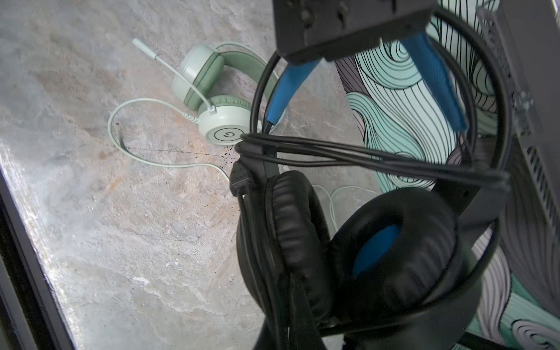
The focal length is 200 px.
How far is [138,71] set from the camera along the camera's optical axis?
34.2 cm

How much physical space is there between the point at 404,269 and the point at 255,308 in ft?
0.268

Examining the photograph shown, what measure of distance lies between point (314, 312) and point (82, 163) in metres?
0.369

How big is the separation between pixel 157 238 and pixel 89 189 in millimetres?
113

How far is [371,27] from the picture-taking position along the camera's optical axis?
0.080 m

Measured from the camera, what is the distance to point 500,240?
0.462 m

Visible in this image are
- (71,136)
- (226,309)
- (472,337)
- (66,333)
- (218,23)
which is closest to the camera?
(66,333)

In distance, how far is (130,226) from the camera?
0.300 metres

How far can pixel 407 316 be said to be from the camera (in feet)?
0.325

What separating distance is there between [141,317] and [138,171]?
204mm

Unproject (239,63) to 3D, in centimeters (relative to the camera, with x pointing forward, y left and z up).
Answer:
(42.4, 10.4, 22.0)

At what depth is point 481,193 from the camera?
126 millimetres

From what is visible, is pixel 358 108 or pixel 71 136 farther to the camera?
pixel 358 108

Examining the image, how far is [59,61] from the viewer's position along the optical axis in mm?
291

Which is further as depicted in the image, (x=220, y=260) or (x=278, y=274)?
(x=220, y=260)

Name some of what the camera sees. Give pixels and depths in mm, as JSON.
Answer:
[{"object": "mint headset", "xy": [212, 100], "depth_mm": 312}, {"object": "black headset", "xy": [394, 257], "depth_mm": 111}]

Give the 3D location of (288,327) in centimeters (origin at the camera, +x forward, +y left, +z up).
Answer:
(6.8, 0.0, -5.1)

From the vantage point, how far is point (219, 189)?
1.239 feet
